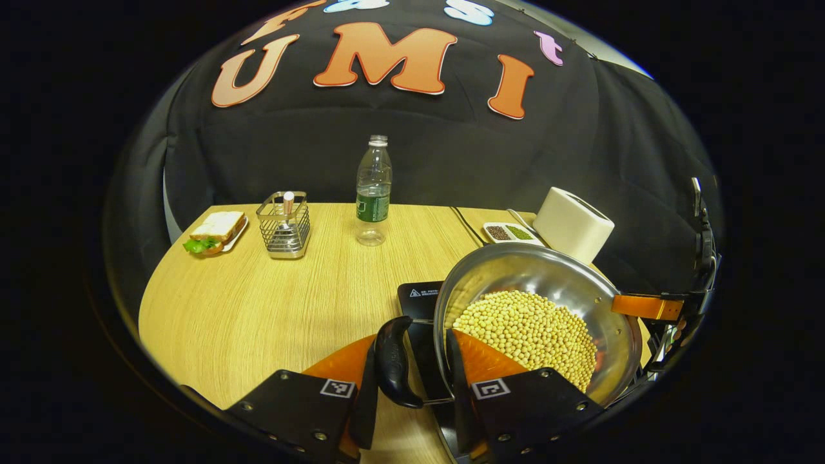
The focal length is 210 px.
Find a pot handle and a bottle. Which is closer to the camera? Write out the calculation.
Pot handle: pixel (390, 353), depth ~ 10.7 cm
Bottle: pixel (374, 182), depth ~ 34.1 cm
Compare the depths: 10.7 < 34.1
Closer to the camera: pot handle
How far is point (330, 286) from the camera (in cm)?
30.5
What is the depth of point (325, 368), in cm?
8.5
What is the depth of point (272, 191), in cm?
55.7
